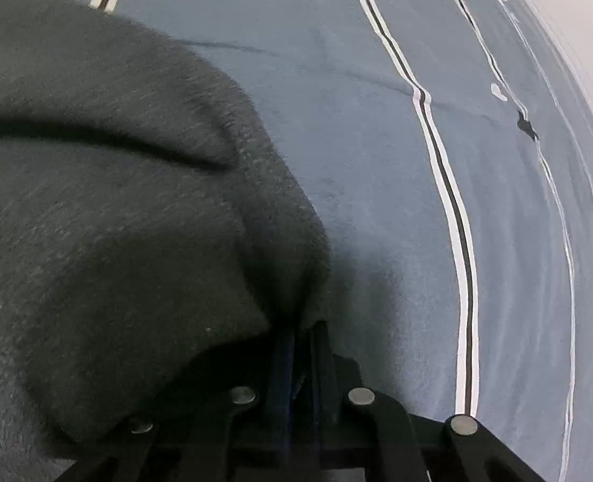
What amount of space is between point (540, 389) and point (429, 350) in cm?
13.4

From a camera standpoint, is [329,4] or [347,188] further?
[329,4]

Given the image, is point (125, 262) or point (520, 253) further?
point (520, 253)

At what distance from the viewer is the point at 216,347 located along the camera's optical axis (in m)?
0.104

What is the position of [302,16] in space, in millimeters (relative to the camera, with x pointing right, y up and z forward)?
(3, 131, 160)

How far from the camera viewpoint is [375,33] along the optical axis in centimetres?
18.2

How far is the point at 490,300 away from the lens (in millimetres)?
158

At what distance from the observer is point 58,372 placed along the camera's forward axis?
7.8 cm

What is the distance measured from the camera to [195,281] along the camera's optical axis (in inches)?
4.18

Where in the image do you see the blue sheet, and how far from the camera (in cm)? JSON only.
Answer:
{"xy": [355, 100], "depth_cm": 15.3}

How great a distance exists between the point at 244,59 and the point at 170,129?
0.053 m

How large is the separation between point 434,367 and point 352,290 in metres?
0.056

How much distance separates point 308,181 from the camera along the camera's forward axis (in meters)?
0.131

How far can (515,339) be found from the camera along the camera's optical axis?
0.540 feet

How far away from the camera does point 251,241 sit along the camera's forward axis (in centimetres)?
11.7

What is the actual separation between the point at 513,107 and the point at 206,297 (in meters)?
0.300

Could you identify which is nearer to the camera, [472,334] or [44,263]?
[44,263]

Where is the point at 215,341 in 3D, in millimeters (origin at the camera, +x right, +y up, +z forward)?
(-27, -33, 104)
